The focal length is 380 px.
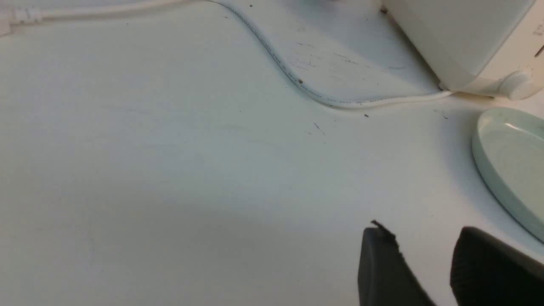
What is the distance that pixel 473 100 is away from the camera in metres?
0.441

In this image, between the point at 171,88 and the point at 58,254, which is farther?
the point at 171,88

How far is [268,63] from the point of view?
0.345 meters

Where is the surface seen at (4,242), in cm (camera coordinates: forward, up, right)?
(16.9, -3.7, -11.9)

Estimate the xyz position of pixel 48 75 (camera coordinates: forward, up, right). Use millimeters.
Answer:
(241, 52, -141)

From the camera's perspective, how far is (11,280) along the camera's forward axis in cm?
16.0

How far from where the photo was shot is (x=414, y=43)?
465 millimetres

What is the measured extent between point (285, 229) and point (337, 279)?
4.1 cm

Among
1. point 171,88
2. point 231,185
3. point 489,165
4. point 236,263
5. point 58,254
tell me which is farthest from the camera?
point 489,165

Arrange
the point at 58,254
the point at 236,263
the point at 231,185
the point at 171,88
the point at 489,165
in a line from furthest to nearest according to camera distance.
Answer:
the point at 489,165, the point at 171,88, the point at 231,185, the point at 236,263, the point at 58,254

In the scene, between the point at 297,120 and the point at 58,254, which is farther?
the point at 297,120

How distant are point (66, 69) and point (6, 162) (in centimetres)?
8.1

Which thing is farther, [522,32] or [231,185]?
[522,32]

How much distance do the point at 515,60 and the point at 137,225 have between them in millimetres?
374

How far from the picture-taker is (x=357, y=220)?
0.256 metres

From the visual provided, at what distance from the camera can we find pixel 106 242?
0.186 m

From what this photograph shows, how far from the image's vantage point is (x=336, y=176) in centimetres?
27.8

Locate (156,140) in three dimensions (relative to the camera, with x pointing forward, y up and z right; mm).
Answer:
(239, 11, -73)

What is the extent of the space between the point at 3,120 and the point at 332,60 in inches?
11.24

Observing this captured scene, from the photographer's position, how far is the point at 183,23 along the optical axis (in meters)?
0.335

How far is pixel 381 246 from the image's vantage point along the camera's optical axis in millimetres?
101

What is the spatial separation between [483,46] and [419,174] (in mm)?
155

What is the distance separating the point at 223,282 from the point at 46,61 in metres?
0.182
